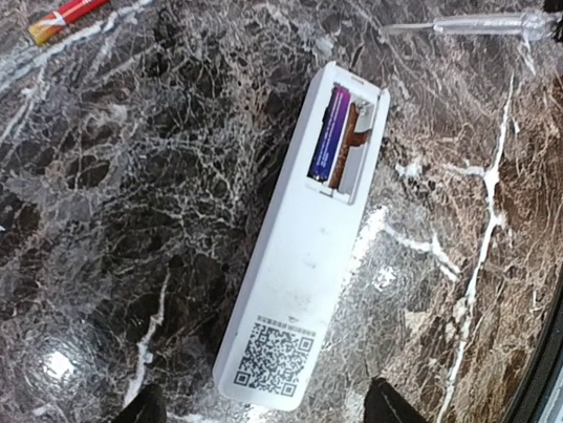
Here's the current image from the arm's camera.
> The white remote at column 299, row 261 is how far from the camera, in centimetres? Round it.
14
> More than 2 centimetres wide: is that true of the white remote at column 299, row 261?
Yes
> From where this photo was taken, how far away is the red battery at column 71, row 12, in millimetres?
135
